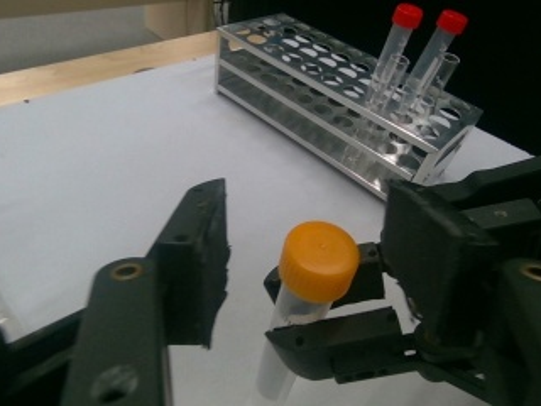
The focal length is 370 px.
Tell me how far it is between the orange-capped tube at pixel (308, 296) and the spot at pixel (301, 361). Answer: 2.1 cm.
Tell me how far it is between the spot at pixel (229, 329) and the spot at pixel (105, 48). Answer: 205.3 cm.
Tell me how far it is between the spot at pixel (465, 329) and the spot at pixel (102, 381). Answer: 6.6 cm.
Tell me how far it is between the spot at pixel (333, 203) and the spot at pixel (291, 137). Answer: 9.5 cm.
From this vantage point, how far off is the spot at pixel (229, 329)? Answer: 22.3 cm.
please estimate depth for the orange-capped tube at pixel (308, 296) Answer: 10.6 cm.
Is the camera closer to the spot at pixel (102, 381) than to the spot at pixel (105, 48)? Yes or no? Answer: Yes.
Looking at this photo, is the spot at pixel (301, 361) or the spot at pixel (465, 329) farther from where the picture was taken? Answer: The spot at pixel (301, 361).
